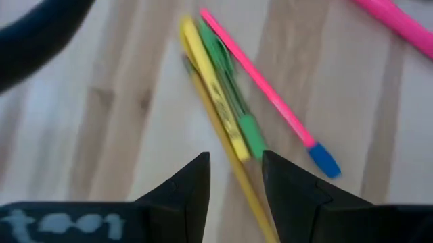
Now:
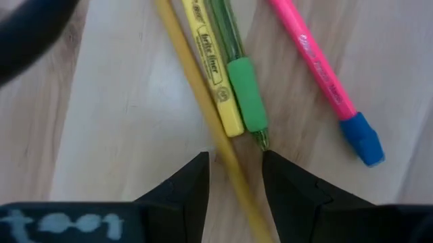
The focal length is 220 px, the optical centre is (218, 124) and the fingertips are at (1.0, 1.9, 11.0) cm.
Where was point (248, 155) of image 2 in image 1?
[255, 175]
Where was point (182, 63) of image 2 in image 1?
[210, 117]
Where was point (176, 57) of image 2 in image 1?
[206, 114]
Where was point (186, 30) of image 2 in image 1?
[213, 99]
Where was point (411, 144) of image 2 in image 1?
[363, 162]
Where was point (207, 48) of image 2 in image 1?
[223, 109]
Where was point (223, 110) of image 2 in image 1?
[235, 144]
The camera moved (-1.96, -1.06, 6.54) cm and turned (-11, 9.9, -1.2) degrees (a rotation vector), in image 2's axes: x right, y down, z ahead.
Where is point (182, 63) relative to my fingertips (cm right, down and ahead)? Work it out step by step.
In image 1: (210, 117)
Lens distortion: small, but the point shifts too little to triangulate reliably
Depth by eye: about 10.7 cm
Right of the camera = (x - centre x) * depth / focal length = (182 - 218) * 10.7 / 220 = -1.8 cm
Down from the camera = (y - centre y) * depth / focal length = (63 - 124) * 10.7 / 220 = -3.0 cm
From the fingertips = (right, down, depth) - fingertips = (-1.8, -3.0, 10.7) - (1.0, 1.9, 11.0) = (-2.8, -4.9, -0.3) cm
If I closed now, would that point be between the fingertips? no
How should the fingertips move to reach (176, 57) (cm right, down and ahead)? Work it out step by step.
In image 1: (206, 114)
Lens distortion: small
Corrected for the turn = (206, 114) rotated by (11, -9.9, 1.2) degrees = (167, 69)
Disparity in y = 69 - 57 = 12 px
Pixels from centre = 69 - 124 = -55 px
Depth = (focal length * move down - pixels from centre * move ahead) / disparity = (220 * (-1.06) - (-55) * 6.54) / 12 = (-233.2 - (-359.7)) / 12 = 126.5 / 12 = 10.5 cm
Right of the camera = (x - centre x) * depth / focal length = (176 - 218) * 10.5 / 220 = -2.0 cm
Down from the camera = (y - centre y) * depth / focal length = (57 - 124) * 10.5 / 220 = -3.2 cm
From the fingertips = (right, down, depth) - fingertips = (-2.0, -3.2, 10.5) - (1.0, 1.9, 11.0) = (-3.0, -5.1, -0.5) cm
If I closed now, would that point be between the fingertips? no
